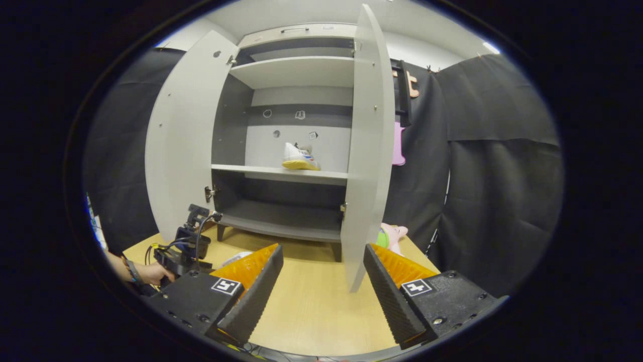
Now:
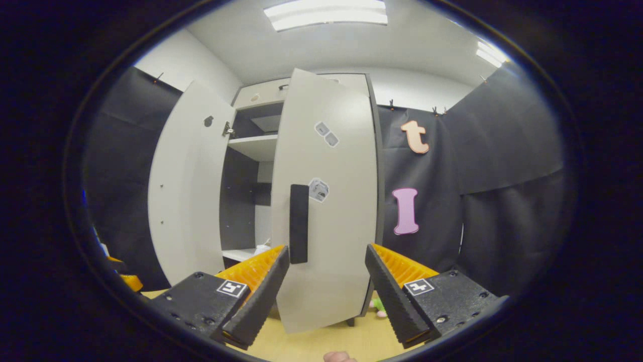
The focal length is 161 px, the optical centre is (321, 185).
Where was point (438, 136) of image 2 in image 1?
[430, 86]
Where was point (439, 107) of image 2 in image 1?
[434, 66]
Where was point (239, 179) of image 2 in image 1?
[235, 101]
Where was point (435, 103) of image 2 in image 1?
[429, 63]
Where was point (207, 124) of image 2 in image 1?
[215, 56]
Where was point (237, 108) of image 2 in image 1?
[241, 47]
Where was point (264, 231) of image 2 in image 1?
[255, 149]
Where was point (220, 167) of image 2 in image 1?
[221, 88]
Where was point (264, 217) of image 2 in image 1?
[256, 137]
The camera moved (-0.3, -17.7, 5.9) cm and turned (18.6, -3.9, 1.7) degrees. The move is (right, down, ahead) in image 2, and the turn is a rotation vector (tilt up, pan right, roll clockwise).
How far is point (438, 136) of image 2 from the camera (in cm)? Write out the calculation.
In image 1: (430, 86)
Lens distortion: too large to triangulate
Depth ≈ 90.9 cm
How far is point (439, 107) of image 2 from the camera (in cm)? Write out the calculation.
In image 1: (434, 66)
Lens distortion: too large to triangulate
Depth ≈ 96.7 cm
